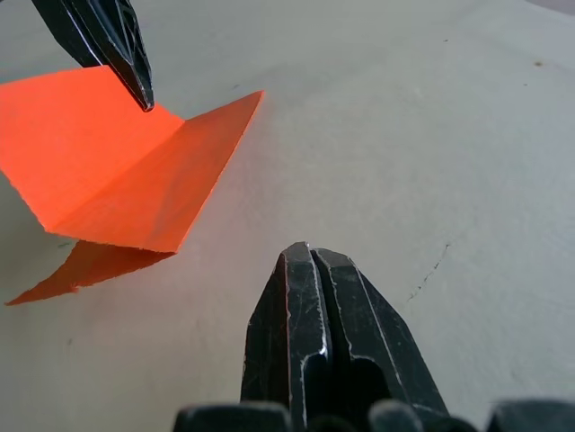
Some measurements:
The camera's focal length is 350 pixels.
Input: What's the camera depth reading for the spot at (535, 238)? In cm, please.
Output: approximately 14.5 cm
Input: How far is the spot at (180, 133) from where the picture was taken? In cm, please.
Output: approximately 19.5 cm
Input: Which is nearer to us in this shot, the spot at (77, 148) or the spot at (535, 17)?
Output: the spot at (77, 148)
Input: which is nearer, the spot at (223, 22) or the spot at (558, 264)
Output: the spot at (558, 264)
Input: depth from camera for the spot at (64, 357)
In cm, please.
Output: approximately 13.6 cm
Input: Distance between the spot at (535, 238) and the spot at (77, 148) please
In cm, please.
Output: approximately 19.5 cm
